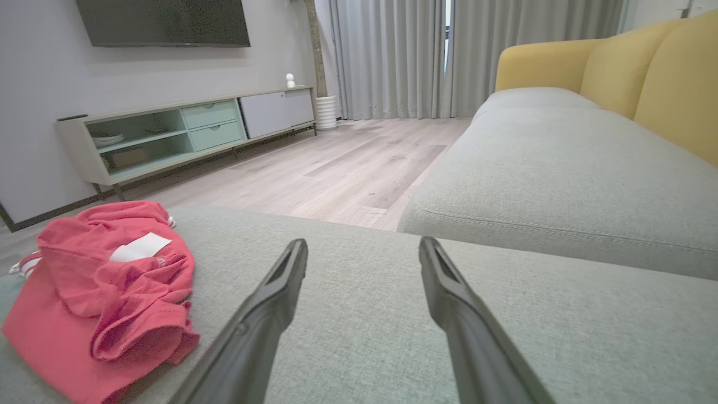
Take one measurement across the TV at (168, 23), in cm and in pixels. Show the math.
Real span: about 113.9 cm
Edges: (84, 23), (245, 23)
Span in the image = 245 - 84 = 161 px
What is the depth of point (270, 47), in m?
2.655
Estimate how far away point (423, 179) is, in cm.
151.0
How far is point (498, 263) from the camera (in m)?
0.259
